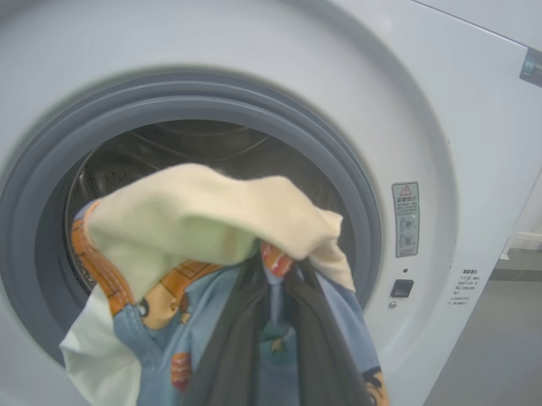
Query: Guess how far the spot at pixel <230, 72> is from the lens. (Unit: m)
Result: 0.18 meters
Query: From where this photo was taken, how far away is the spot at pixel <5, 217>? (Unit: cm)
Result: 19 centimeters
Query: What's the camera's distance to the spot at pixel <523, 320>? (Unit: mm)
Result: 967 millimeters
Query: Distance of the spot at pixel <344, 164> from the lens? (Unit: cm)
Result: 21 centimeters
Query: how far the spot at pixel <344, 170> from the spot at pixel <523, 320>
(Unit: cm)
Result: 125 centimeters
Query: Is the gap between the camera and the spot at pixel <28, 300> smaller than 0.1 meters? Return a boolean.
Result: false
